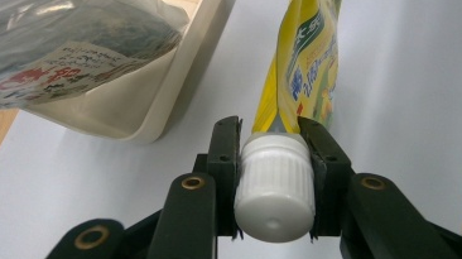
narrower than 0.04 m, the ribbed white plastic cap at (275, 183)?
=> Yep
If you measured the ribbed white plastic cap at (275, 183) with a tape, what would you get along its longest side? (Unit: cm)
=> 3 cm
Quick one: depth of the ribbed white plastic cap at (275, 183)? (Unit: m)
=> 0.07 m
